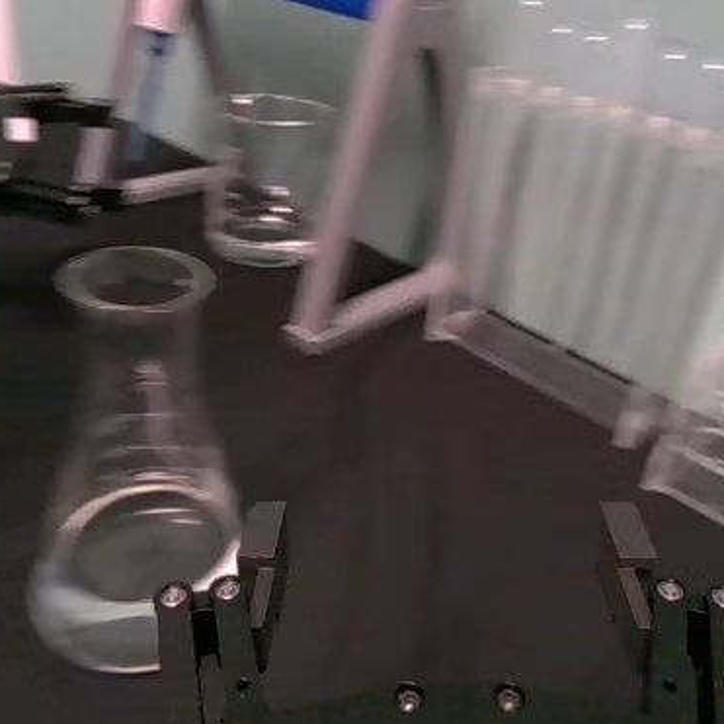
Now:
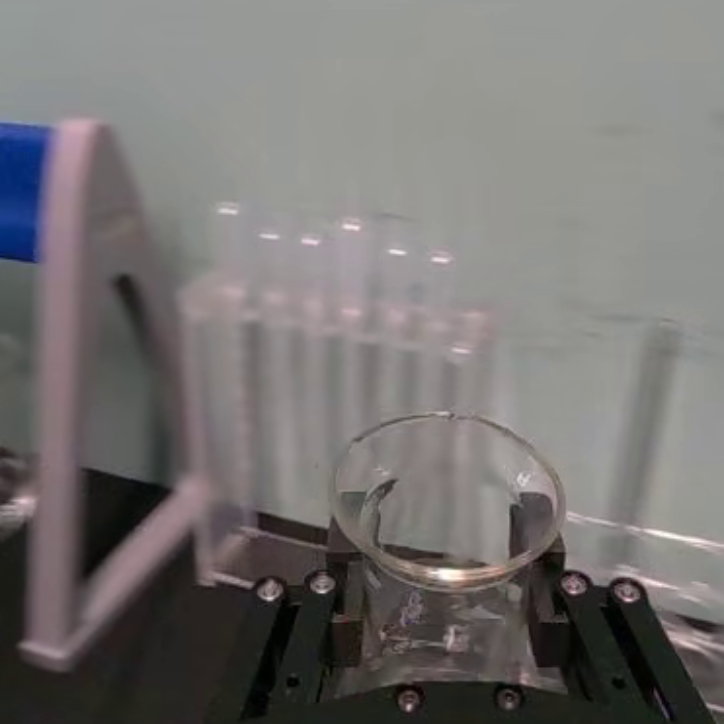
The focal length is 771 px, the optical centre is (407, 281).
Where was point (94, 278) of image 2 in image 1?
[408, 40]
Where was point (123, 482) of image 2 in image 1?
[382, 258]
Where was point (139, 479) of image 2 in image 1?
[396, 257]
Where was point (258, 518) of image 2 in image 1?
[488, 308]
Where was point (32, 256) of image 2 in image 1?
[364, 15]
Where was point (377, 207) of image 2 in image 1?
[667, 30]
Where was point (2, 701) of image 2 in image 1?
[268, 357]
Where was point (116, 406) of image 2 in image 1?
[394, 189]
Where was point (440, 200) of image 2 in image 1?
out of view
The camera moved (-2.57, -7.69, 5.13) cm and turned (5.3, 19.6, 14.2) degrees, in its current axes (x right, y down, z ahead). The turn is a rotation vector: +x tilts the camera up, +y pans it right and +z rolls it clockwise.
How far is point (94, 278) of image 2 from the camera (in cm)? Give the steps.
In image 1: (408, 40)
Lens distortion: small
With the camera's turn undone = (408, 40) rotated by (-5.3, -19.6, -14.2) degrees = (84, 143)
Parallax in y = 143 - 278 = -135 px
Pixels from centre = 143 - 281 = -138 px
Depth = (focal length · move down - pixels from centre · move ahead) / parallax = (771 · (-7.69) - (-138) · 5.13) / (-135) = (-5928.99 - (-707.94)) / (-135) = -5221.05 / (-135) = 38.7 cm
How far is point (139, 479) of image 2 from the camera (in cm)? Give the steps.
In image 1: (396, 257)
Lens distortion: small
With the camera's turn undone = (396, 257) rotated by (-5.3, -19.6, -14.2) degrees = (126, 367)
Parallax in y = 367 - 479 = -112 px
Pixels from centre = 367 - 281 = 86 px
Depth = (focal length · move down - pixels from centre · move ahead) / parallax = (771 · (-7.69) - 86 · 5.13) / (-112) = (-5928.99 - 441.18) / (-112) = -6370.17 / (-112) = 56.9 cm
